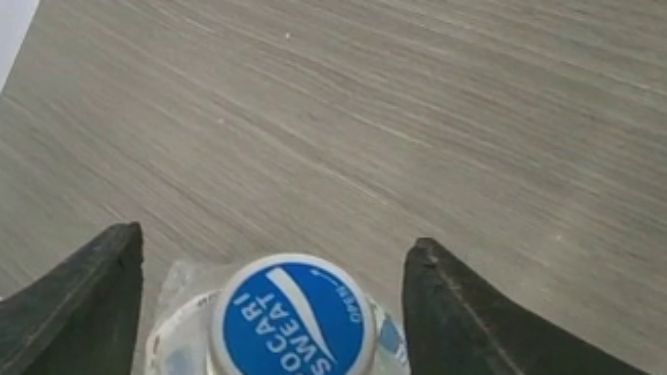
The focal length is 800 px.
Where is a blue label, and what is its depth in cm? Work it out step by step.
Pixel: (295, 320)
Opposite edges: (224, 328), (363, 328)
Size in pixels = 363 - 224 = 139 px
Actual size ≈ 2.4 cm
Distance from the camera = focal length × actual size / size in pixels = 800 × 2.4 / 139 = 13.8 cm
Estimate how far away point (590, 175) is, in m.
0.376
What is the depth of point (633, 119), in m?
0.368
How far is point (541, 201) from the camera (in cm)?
38.9
